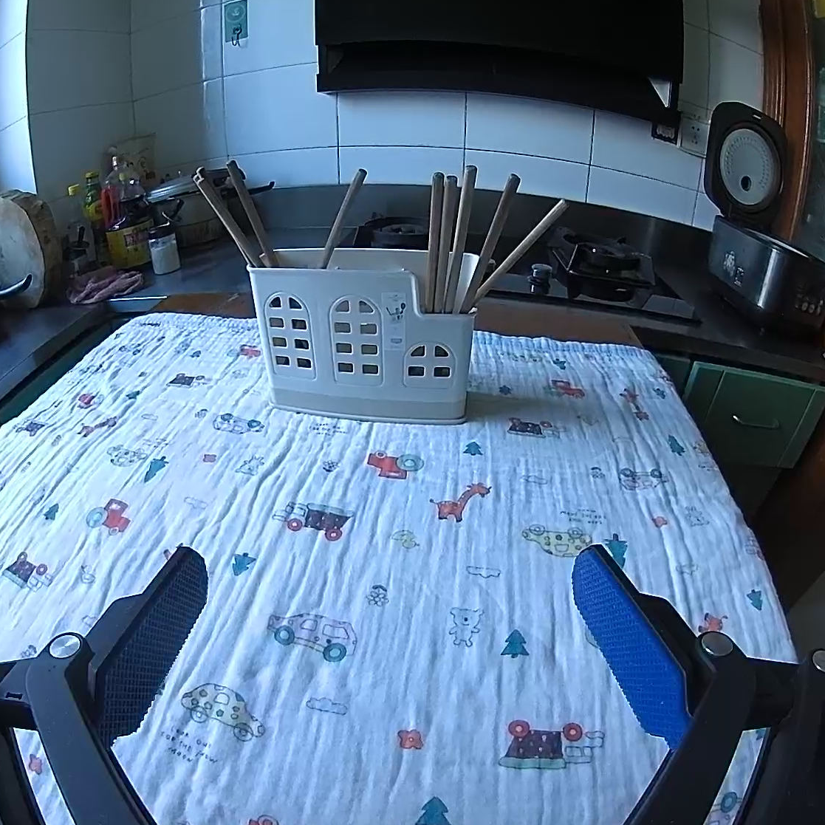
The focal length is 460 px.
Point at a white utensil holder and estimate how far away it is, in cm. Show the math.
Position in the image: (348, 343)
Endpoints: (261, 331), (472, 338)
Size in the image = √((472 - 261)² + (338 - 331)²) = 211 px
Physical size ≈ 18.5 cm
Depth = focal length × physical size / size in the image = 460 × 18.5 / 211 = 40.3 cm
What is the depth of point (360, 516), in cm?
32.0
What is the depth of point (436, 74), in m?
0.834
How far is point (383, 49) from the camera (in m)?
0.819
